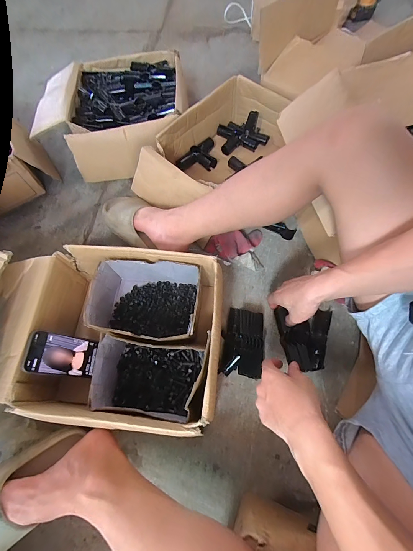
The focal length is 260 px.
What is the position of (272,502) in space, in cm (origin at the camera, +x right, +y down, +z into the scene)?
(11.4, 38.8, 44.7)

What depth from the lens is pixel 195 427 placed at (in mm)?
379

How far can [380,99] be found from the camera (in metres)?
0.52

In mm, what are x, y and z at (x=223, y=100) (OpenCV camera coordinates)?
(49, -518, 773)

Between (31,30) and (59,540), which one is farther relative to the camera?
(31,30)

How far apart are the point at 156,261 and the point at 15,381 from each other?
30.8cm

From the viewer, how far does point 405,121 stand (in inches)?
20.29

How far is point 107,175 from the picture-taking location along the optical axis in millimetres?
759

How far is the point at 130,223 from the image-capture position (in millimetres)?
600

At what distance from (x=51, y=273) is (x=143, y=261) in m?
0.18

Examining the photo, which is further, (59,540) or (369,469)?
(59,540)

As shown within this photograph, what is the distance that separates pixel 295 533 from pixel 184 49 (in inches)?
59.01

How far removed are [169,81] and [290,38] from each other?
0.36 m

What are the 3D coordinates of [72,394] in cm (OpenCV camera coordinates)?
(-27.4, 24.3, 53.3)

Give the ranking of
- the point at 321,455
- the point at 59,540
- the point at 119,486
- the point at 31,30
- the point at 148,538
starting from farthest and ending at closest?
the point at 31,30 > the point at 59,540 > the point at 119,486 > the point at 148,538 > the point at 321,455

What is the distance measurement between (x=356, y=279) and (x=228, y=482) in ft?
1.35

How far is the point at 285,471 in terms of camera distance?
46.8 cm

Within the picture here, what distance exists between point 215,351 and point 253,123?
69.7 centimetres

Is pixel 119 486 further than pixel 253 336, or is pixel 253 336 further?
pixel 253 336

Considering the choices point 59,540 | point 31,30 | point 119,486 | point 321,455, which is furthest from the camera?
point 31,30

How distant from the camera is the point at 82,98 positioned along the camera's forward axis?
2.502 feet

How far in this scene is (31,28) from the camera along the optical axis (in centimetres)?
121.0

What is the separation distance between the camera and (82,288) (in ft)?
1.96
